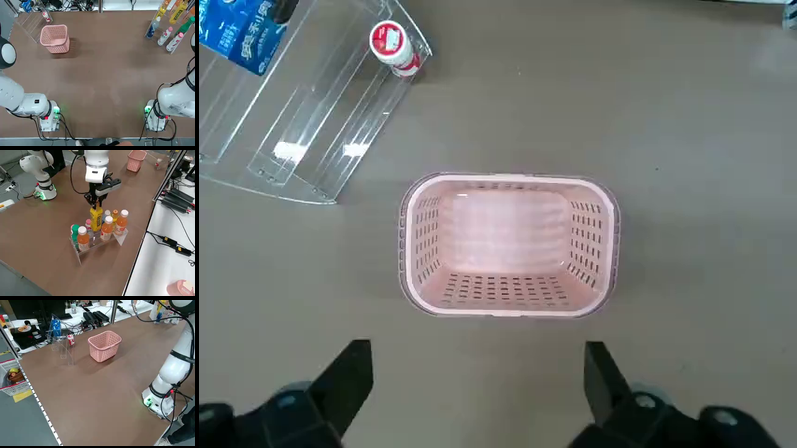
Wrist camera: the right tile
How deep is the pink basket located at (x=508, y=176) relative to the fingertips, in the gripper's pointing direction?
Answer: Around 348 mm.
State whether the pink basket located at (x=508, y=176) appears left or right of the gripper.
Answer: Right.
